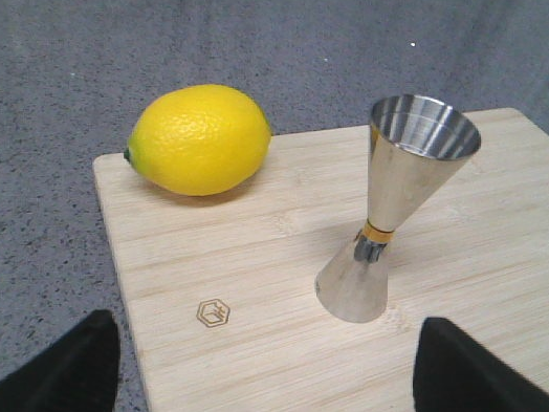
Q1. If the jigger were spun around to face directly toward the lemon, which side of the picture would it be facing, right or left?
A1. left

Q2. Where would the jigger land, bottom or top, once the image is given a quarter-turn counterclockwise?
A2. top

